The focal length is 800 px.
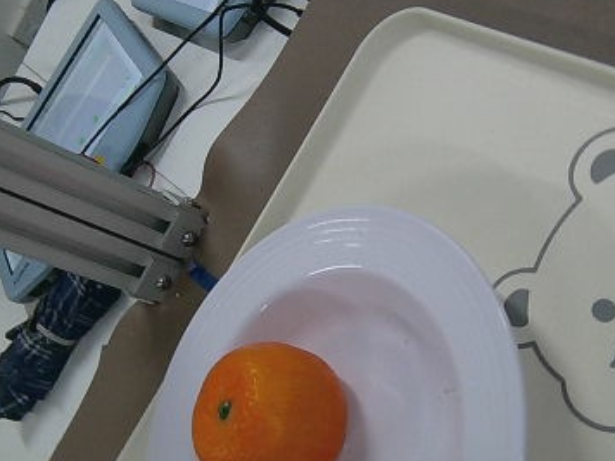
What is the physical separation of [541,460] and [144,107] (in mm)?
577

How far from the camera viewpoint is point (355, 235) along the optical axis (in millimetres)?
378

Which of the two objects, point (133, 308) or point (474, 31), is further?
point (133, 308)

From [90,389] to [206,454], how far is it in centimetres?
20.8

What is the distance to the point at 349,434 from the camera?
37.2 centimetres

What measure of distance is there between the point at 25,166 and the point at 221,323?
0.135 meters

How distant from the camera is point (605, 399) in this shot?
0.294 m

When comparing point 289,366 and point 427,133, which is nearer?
point 289,366

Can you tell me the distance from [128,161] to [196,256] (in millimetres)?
310

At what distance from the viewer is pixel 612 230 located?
1.042 ft

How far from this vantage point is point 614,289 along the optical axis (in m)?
0.308

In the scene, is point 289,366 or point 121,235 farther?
point 121,235

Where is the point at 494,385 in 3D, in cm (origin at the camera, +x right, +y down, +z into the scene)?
(7.3, 6.1, 30.7)

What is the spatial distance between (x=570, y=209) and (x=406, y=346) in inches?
3.76

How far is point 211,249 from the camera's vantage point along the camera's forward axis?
49.3cm

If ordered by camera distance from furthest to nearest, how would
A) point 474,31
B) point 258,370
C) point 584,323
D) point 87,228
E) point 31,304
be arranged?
point 31,304
point 87,228
point 474,31
point 258,370
point 584,323

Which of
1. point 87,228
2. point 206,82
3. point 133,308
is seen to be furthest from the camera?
point 206,82

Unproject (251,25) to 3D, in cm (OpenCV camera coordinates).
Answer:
(-5.0, -18.3, 72.7)

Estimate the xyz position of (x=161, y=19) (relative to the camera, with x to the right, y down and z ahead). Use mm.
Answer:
(-154, -223, 871)

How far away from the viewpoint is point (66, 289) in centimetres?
74.3

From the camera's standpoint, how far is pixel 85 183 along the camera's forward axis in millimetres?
459

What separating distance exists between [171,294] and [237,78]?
11.24 inches

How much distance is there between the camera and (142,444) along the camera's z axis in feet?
1.545
